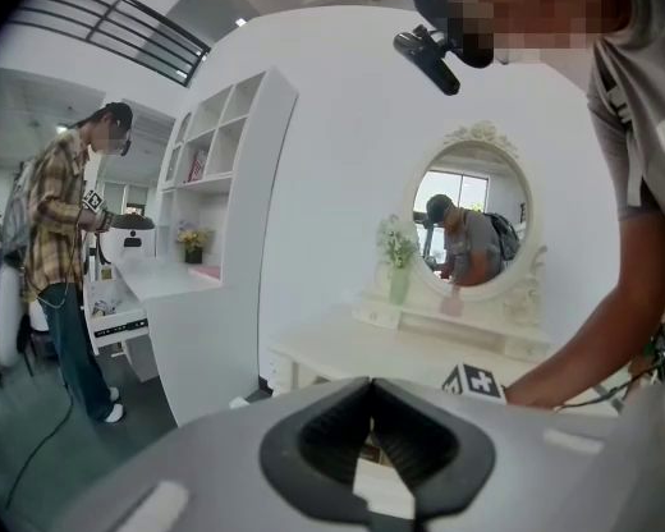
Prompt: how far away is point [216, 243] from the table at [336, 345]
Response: 114.3 cm

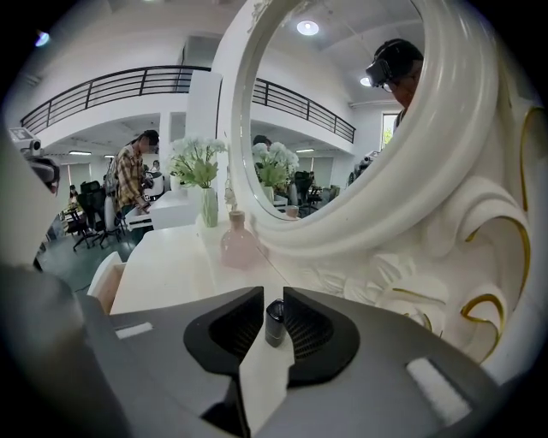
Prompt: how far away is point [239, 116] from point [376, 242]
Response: 47.3 cm

